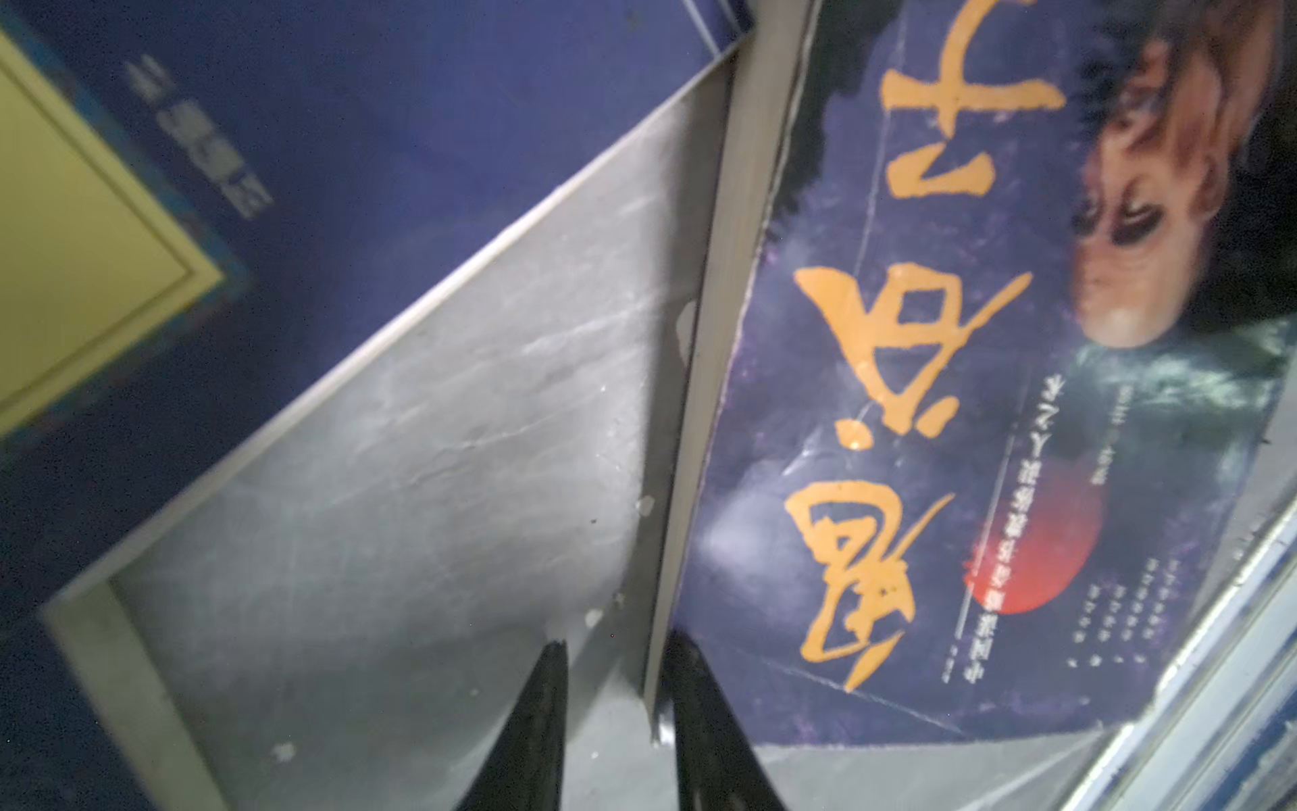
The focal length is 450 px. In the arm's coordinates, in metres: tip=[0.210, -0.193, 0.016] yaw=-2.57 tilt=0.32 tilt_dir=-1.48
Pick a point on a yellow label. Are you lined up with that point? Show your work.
Yellow label: at (101, 265)
Going straight down, the gripper lands at: (611, 637)
Gap right in the image: about -0.065 m
Gap up in the image: about 0.074 m
Image right, in the arm's axes = (cos(yaw), sin(yaw)) = (cos(-2.57), sin(-2.57)) = (-0.841, -0.541)
Image up, in the arm's axes = (-sin(yaw), cos(yaw)) = (0.541, -0.841)
Move = gap right * image right + gap up * image up = -0.065 * (-0.841, -0.541) + 0.074 * (0.541, -0.841) = (0.095, -0.027) m
Target = tip + move = (0.210, -0.193) + (0.095, -0.027) = (0.305, -0.220) m
Distance to move = sqrt(0.095^2 + (-0.027)^2) = 0.099 m
Lined up (within 0.02 m)? 0.099 >= 0.02, so no
